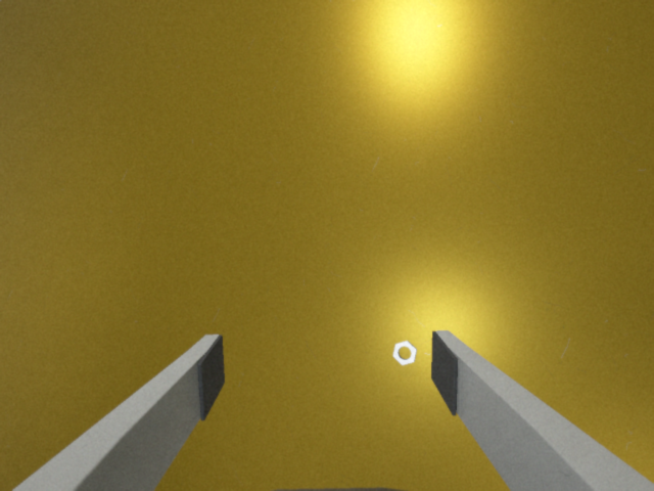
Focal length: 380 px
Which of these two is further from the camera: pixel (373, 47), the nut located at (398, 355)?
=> pixel (373, 47)
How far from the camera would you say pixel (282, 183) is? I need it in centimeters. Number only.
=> 37.2
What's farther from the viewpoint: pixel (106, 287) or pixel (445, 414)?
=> pixel (106, 287)
